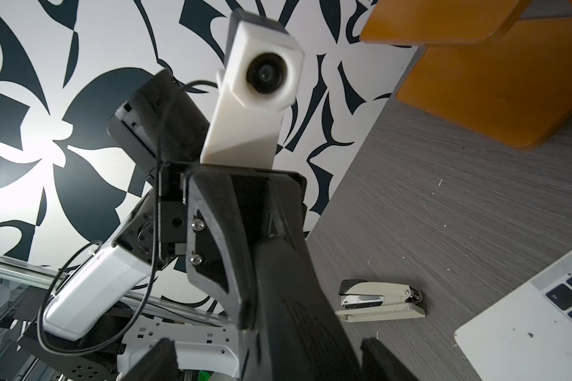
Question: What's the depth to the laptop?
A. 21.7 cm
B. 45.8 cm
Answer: A

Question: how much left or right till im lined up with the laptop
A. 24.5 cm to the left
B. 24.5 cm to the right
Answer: B

